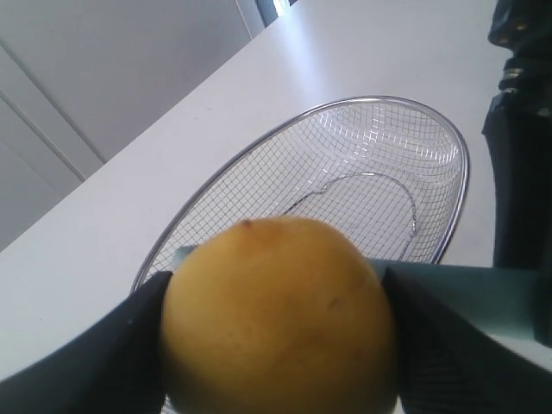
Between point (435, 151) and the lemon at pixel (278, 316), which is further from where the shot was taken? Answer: Point (435, 151).
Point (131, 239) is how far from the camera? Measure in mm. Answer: 489 millimetres.
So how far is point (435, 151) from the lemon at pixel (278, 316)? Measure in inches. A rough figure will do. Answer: 12 inches.
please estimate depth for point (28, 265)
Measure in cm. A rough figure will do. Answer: 52 centimetres.
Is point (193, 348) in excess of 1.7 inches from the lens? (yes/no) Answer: Yes.
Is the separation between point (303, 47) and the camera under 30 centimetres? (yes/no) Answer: No.
